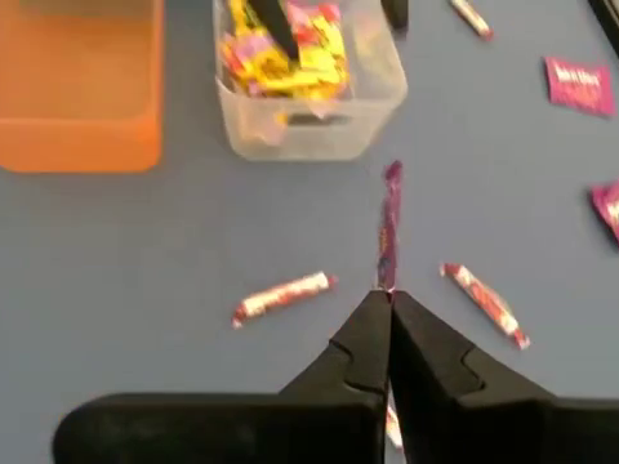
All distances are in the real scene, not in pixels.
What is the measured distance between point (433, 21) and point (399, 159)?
0.709ft

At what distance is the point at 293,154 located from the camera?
1.179 feet

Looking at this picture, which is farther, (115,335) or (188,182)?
(188,182)

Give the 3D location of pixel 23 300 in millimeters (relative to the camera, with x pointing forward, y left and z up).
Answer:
(289, 184, -45)

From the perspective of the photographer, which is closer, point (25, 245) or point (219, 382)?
point (219, 382)

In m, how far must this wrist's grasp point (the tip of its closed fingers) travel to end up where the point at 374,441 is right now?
0.073

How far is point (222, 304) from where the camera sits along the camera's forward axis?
30.5 cm

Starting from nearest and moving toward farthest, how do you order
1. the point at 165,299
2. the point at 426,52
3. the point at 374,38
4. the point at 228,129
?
the point at 165,299 → the point at 228,129 → the point at 374,38 → the point at 426,52

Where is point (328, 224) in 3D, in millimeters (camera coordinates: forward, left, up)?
(345, -16, 6)

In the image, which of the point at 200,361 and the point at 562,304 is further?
the point at 562,304

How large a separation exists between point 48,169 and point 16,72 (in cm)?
9.4

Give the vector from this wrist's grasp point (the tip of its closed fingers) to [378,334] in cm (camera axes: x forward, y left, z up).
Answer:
(-3.0, 0.9, 0.0)

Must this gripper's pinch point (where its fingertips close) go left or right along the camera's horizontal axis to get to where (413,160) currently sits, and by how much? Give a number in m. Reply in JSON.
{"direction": "right", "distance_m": 0.077}

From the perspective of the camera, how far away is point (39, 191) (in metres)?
0.324

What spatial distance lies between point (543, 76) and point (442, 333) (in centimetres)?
51.3

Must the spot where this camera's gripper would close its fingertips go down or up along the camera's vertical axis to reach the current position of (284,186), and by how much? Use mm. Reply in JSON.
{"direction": "up", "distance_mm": 57}

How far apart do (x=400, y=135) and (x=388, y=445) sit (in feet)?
0.883

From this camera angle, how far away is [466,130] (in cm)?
41.5

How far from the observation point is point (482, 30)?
1.569ft

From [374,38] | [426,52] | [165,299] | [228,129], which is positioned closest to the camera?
[165,299]

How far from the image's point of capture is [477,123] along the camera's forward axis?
422mm

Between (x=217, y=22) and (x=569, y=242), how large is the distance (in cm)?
36.9

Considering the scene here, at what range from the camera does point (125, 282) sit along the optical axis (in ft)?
0.993

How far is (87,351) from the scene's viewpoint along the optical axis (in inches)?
11.03

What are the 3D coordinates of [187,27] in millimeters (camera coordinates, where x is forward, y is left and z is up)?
(418, 117, 198)

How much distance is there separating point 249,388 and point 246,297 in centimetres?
6.3

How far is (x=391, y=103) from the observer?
305mm
